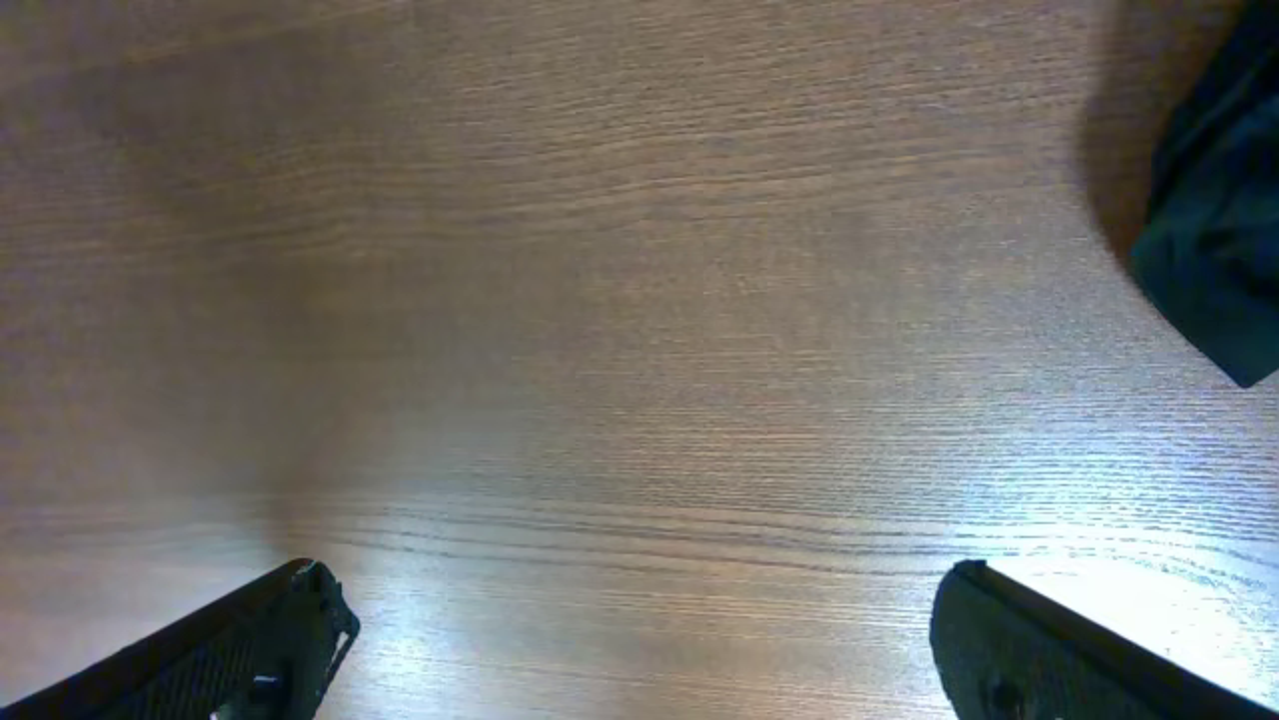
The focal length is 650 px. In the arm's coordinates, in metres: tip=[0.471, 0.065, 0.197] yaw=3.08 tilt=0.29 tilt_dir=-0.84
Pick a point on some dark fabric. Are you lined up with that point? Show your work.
Dark fabric: at (1206, 253)
Where the gripper would land: (732, 338)
Offset right in the image ≈ 0.169 m
Offset up in the image ≈ 0.042 m
Image right, in the arm's axes = (cos(yaw), sin(yaw)) = (cos(3.08), sin(3.08)) = (-0.998, 0.062)
Image up, in the arm's axes = (-sin(yaw), cos(yaw)) = (-0.062, -0.998)
Move = offset right × image right + offset up × image up = 0.169 × (-0.998, 0.062) + 0.042 × (-0.062, -0.998) = (-0.171, -0.031) m
Goal = tip + move = (0.471, 0.065) + (-0.171, -0.031) = (0.300, 0.034) m
Length of the move = √((-0.171)² + (-0.031)²) = 0.174 m
Lined up (within 0.02 m)? 0.174 ≥ 0.02, so no
